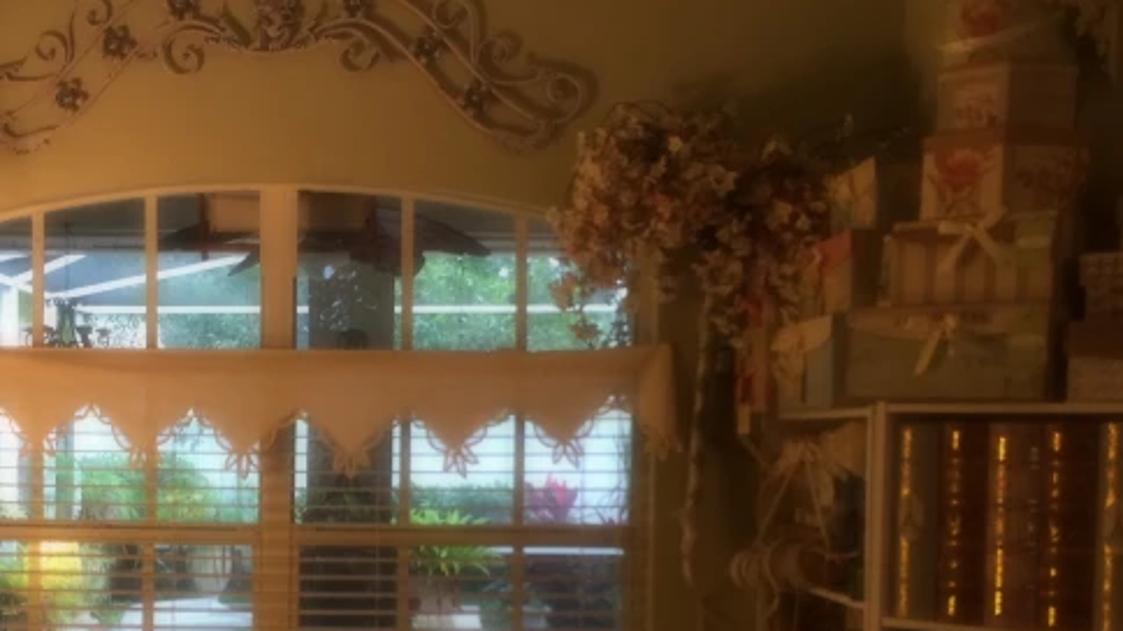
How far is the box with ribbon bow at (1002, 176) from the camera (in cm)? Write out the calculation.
Edge pixels: (920, 176), (1087, 167)
True size ≈ 29.0 cm
Apparent size = √((1087 − 920)² + (176 − 167)²) = 167 px
Focal length ≈ 1410 px
Depth = focal length × true size ÷ apparent size = 1410 × 29.0 ÷ 167 = 244.9 cm
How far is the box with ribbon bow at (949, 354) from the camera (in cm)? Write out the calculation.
Edge pixels: (842, 354), (1055, 353)
True size ≈ 36.7 cm
Apparent size = √((1055 − 842)² + (354 − 353)²) = 213 px
Depth = focal length × true size ÷ apparent size = 1410 × 36.7 ÷ 213 = 242.9 cm
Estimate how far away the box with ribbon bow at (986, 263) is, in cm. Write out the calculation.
Edge pixels: (881, 257), (1069, 251)
True size ≈ 32.4 cm
Apparent size = √((1069 − 881)² + (257 − 251)²) = 188 px
Depth = focal length × true size ÷ apparent size = 1410 × 32.4 ÷ 188 = 243.0 cm
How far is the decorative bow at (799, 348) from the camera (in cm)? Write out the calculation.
Edge pixels: (795, 322), (795, 381)
True size ≈ 12.1 cm
Apparent size = 381 − 322 = 59 px
Depth = focal length × true size ÷ apparent size = 1410 × 12.1 ÷ 59 = 289.2 cm
